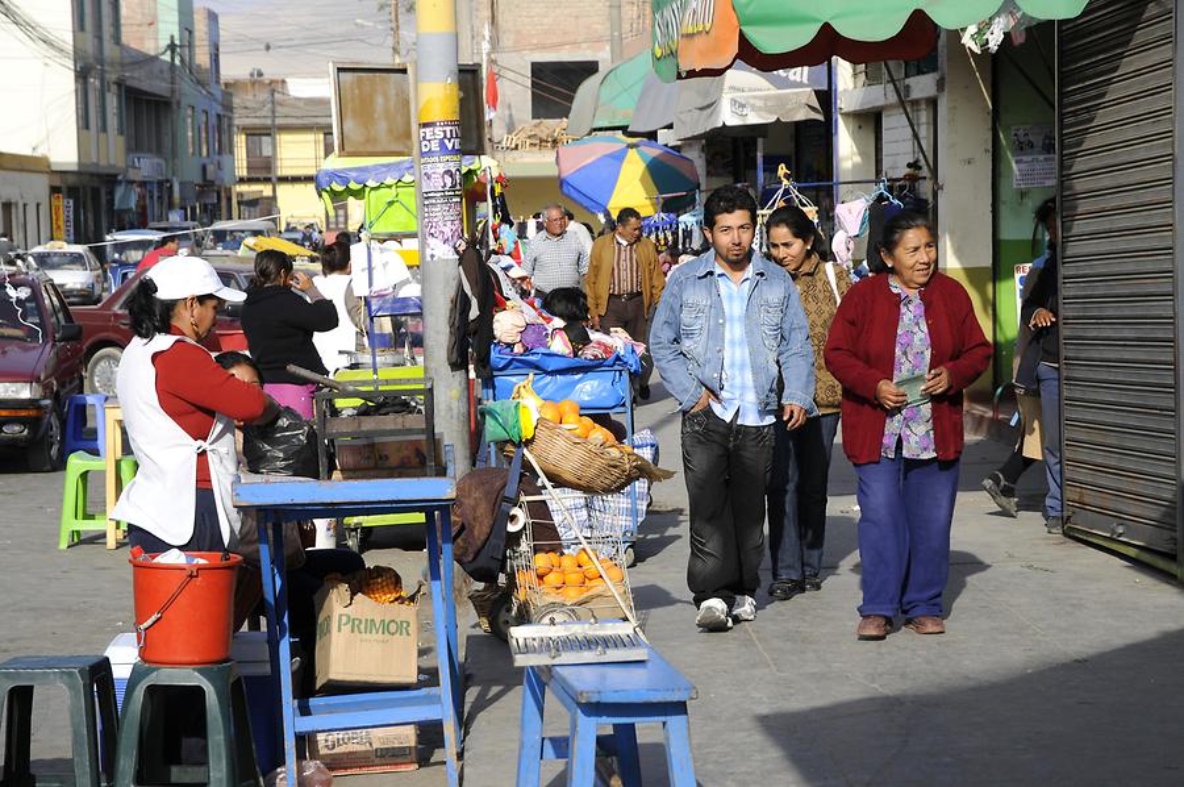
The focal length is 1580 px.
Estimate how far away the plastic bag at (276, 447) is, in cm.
636.7
